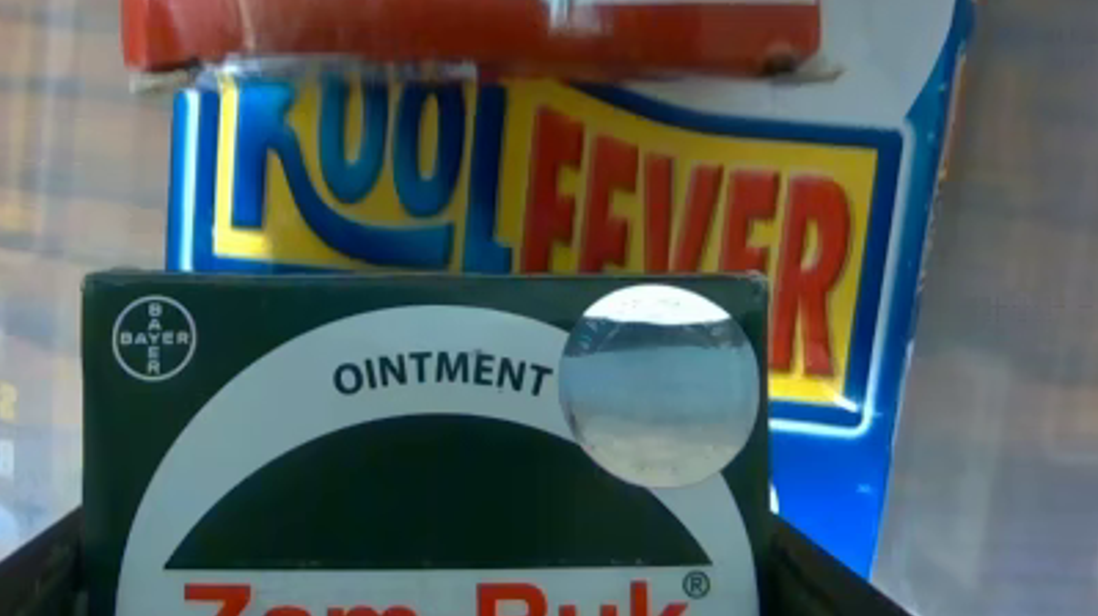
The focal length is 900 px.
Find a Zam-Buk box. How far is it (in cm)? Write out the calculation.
Location: (427, 518)
Edges: (85, 512), (770, 518)
Apparent size = √((770 − 85)² + (518 − 512)²) = 685 px
Real size ≈ 5.9 cm
Depth = focal length × real size / apparent size = 900 × 5.9 / 685 = 7.8 cm
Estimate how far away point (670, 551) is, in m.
0.08
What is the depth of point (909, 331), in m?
0.12
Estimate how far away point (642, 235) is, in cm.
11.9
